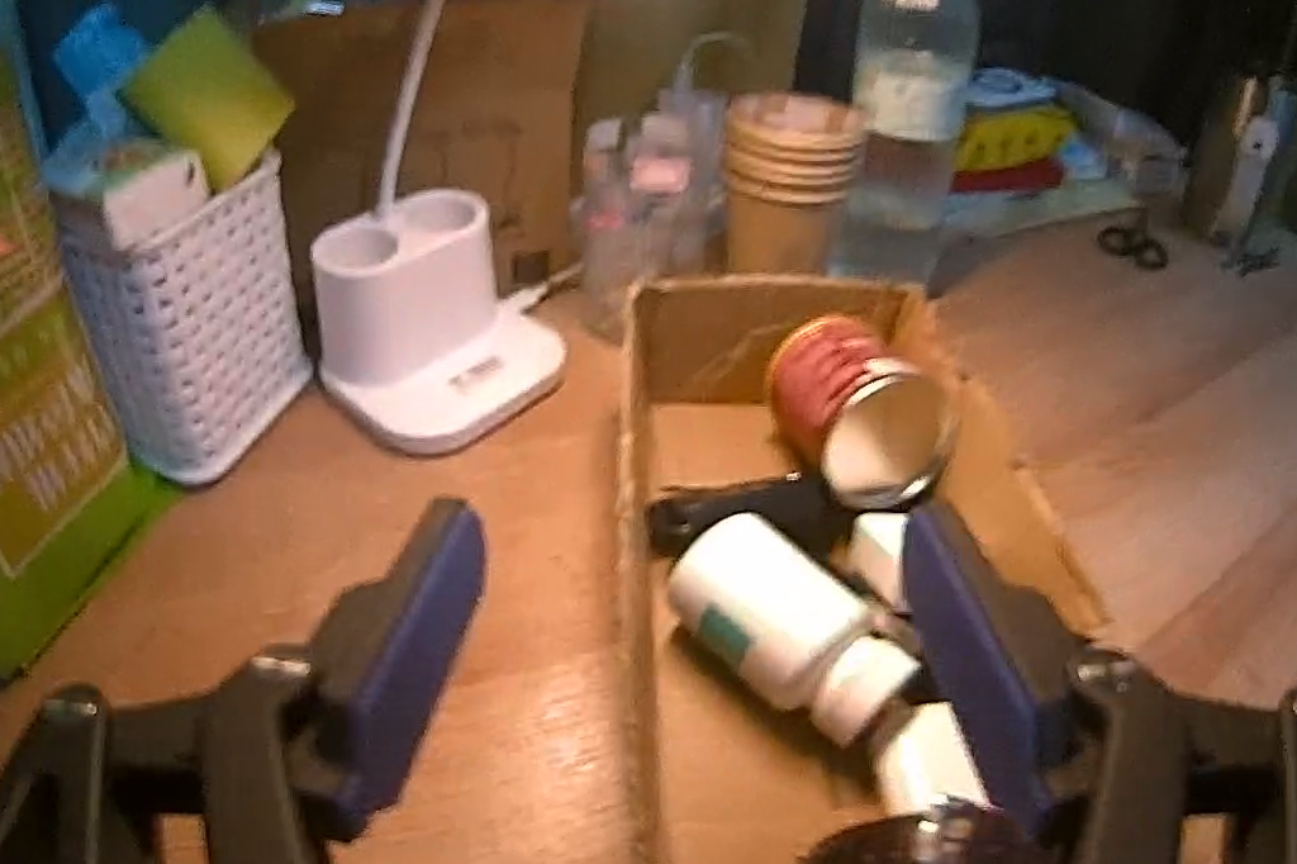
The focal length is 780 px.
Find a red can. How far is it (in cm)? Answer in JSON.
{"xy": [869, 418], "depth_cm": 27.5}
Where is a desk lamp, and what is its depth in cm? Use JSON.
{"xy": [433, 361], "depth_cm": 35.2}
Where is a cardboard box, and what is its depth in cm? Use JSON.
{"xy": [489, 127], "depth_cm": 37.3}
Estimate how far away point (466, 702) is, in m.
0.225
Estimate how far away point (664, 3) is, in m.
0.484
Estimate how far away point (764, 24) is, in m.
0.518
